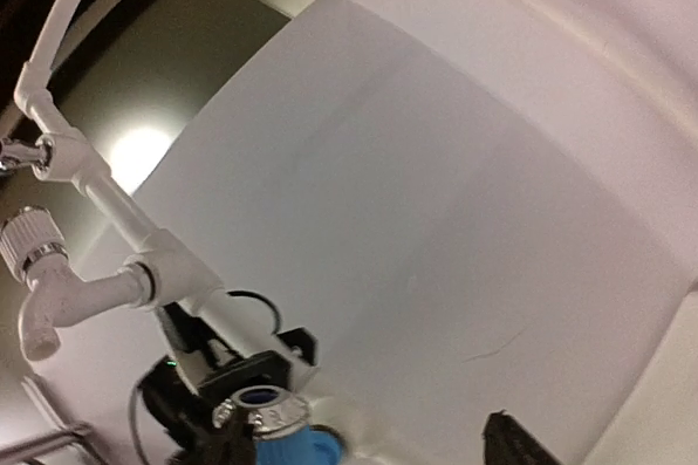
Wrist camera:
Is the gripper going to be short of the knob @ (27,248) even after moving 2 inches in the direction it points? yep
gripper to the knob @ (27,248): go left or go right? left
